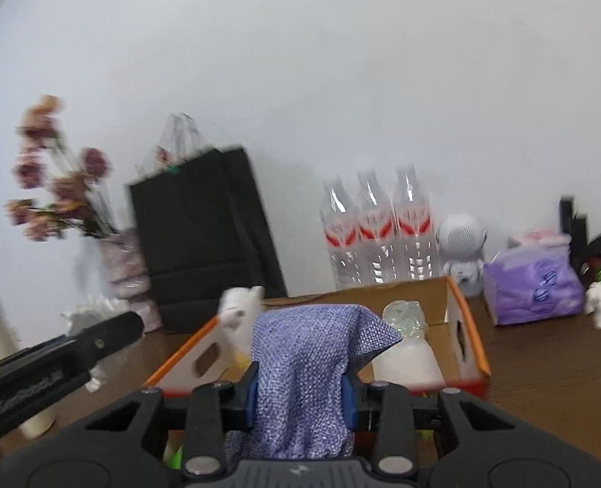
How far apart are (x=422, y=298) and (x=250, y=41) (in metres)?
0.556

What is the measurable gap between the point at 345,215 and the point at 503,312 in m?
0.292

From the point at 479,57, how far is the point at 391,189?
303mm

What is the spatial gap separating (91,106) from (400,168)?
0.785 metres

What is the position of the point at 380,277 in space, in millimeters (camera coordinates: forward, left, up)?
(554, -138, -56)

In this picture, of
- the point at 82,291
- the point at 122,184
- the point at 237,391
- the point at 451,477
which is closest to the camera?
the point at 451,477

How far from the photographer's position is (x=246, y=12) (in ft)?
1.761

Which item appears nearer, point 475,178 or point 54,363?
point 54,363

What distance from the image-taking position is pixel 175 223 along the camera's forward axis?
0.567 metres

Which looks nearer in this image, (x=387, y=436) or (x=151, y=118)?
(x=387, y=436)

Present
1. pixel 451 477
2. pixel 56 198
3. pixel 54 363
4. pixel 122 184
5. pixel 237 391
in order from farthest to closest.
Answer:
pixel 122 184
pixel 56 198
pixel 54 363
pixel 237 391
pixel 451 477

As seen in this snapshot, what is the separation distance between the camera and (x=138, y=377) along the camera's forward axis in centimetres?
45.6

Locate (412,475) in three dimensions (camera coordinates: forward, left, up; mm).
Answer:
(48, -22, -43)

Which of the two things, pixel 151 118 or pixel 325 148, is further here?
pixel 151 118

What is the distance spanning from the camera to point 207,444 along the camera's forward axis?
58mm

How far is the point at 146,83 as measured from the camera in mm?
637

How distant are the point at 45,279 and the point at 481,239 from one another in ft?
4.348

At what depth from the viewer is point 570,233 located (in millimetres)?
408

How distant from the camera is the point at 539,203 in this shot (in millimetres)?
470

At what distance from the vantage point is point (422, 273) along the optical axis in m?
0.528

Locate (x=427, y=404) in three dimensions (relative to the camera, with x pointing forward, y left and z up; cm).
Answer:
(8.3, -3.8, -4.6)

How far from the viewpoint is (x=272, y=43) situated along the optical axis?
54.3 cm

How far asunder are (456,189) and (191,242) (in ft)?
1.548
